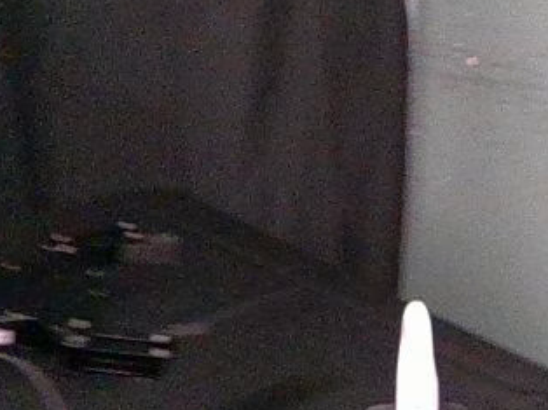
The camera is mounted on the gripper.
[request] How far from the camera would you say the spot at pixel 306,49 is, in millimetres?
[reply] It's roughly 927 millimetres from the lens.
[request] What depth would a depth sensor at the camera report for the spot at pixel 175,262, in millimetres?
[reply] Looks like 731 millimetres.
[request] Is the spot at pixel 239,16 less than 400 millimetres out from the lens?
[reply] No
[request] How far is the spot at pixel 128,128 from me, looking through this camera, in millimetres?
[reply] Somewhere near 901 millimetres.
[request] please estimate depth for the spot at pixel 489,316
Report lengths in millimetres.
[reply] Looks like 943 millimetres.
[request] Is the spot at pixel 489,184 more than 1300 millimetres from where the picture was taken?
[reply] No
[request] is the spot at pixel 259,112 further away than 2000 millimetres from cam
[reply] No
[request] Estimate the distance that separates the spot at pixel 489,316 and the spot at pixel 306,49. Report lengths in millimetres.
[reply] 450 millimetres or so.
